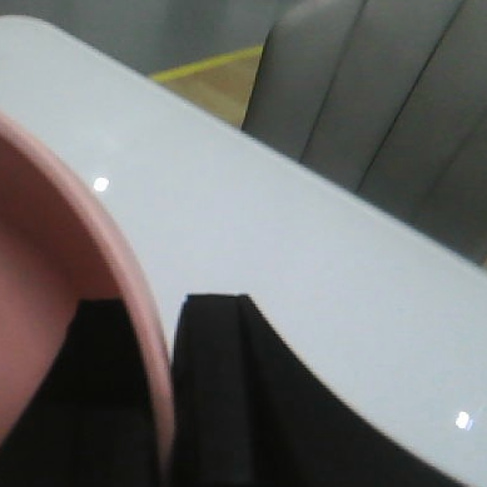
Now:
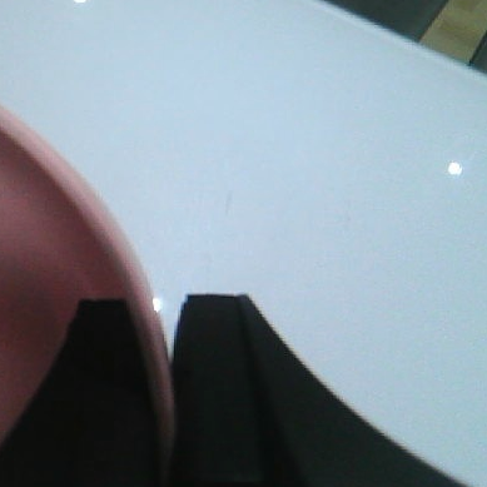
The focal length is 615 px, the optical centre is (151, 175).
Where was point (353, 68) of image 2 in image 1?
[450, 294]
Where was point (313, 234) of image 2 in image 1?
out of view
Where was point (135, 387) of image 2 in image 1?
on the gripper
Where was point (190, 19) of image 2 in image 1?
[272, 220]
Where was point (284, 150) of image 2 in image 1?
[392, 386]
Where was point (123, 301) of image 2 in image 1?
on the gripper
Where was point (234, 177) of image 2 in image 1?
hidden
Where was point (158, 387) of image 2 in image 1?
on the gripper
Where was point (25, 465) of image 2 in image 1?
on the gripper
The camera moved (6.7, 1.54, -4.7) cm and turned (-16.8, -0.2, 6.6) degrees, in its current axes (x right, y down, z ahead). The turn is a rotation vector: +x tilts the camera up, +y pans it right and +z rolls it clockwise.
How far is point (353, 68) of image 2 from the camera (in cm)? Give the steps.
Same point in image 1: (450, 294)
Lens distortion: small
Corrected for the turn = (450, 294) rotated by (16.8, 0.2, -6.6) degrees = (452, 77)
Parallax in x = 452 - 353 = 99 px
Pixels from centre = 452 - 151 = 301 px
Depth = (focal length * move right - pixels from centre * move ahead) / parallax = (615 * 6.7 - 301 * (-4.7)) / 99 = (4120.5 - (-1414.7)) / 99 = 5535.2 / 99 = 55.9 cm
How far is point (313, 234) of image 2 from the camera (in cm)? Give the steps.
Same point in image 1: out of view, so can't triangulate
Depth by eye ~ 43.4 cm
